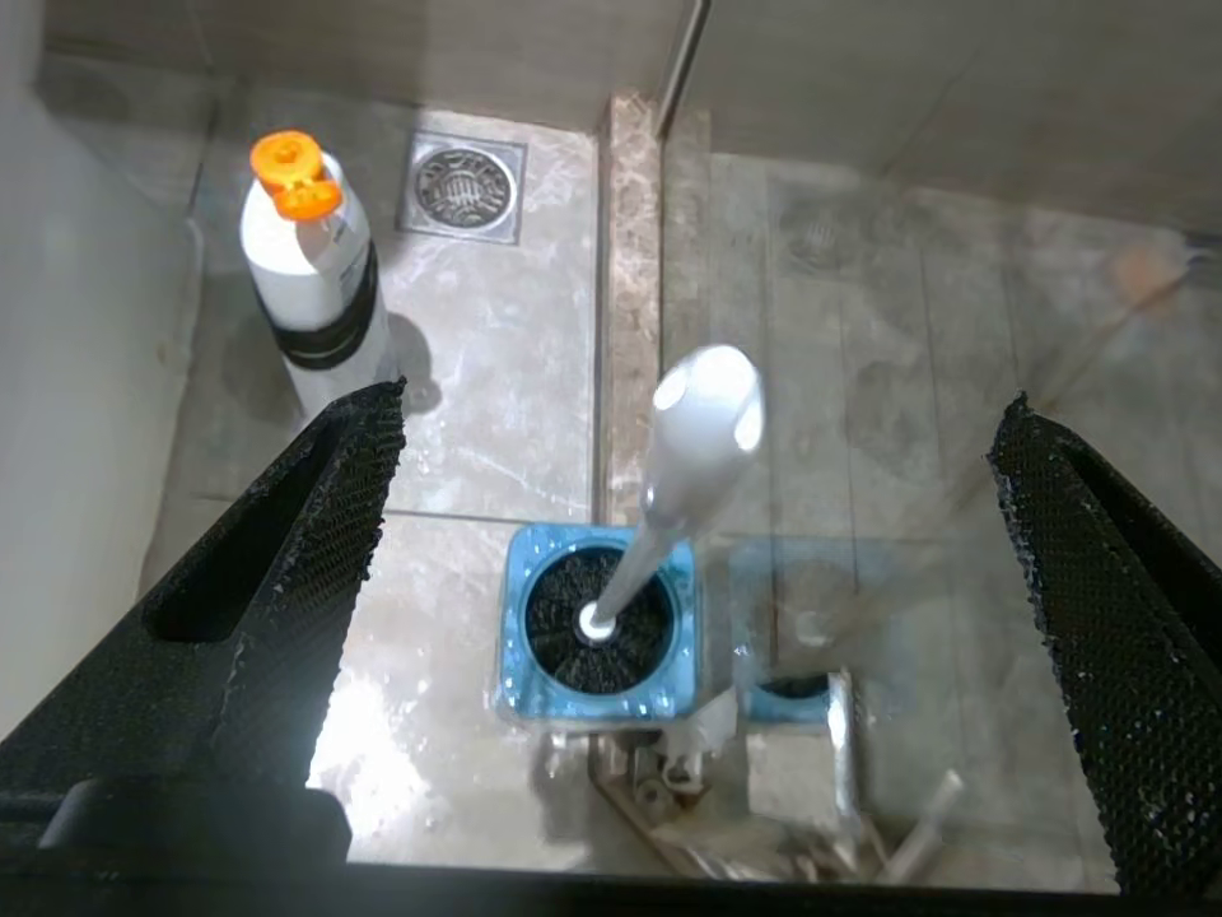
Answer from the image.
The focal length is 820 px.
Find the distance between the blue holder seen at (533, 696) and the camera. In mm, please. Answer: 417
Determine whether the round floor drain seen at (466, 186) is wider than 100mm. Answer: no
Give an estimate of the distance between the bottle seen at (307, 240) and the round floor drain seen at (466, 186). In mm, please. Answer: 331
Of the round floor drain seen at (466, 186) and the bottle, which one is farther from the camera? Answer: round floor drain
